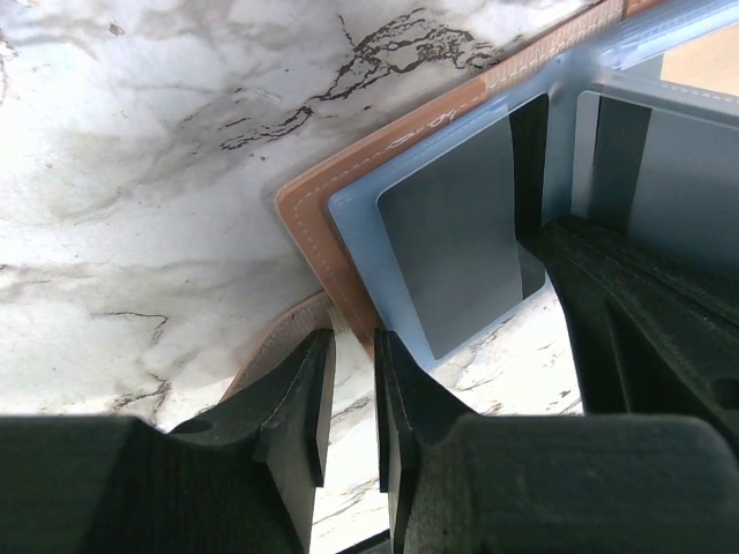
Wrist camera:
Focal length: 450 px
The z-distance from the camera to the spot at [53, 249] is 98 mm.
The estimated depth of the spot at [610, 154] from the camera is 121 mm.
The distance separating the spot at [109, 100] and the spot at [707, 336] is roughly 130 mm.
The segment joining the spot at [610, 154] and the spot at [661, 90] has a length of 21 mm.
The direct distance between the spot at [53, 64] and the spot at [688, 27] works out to 140 mm.
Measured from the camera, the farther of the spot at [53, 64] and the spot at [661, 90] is the spot at [661, 90].
